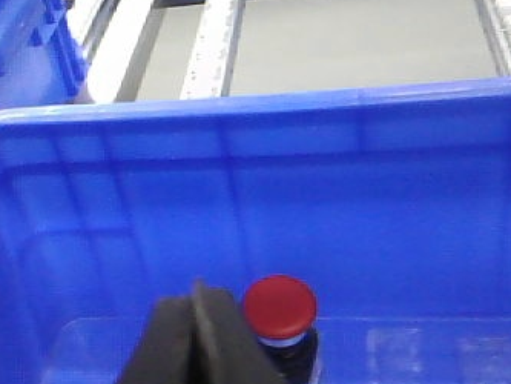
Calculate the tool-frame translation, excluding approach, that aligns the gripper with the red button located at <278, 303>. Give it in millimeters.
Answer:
Right 45 millimeters, then down 139 millimeters
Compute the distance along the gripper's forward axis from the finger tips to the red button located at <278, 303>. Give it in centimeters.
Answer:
23.3 centimeters
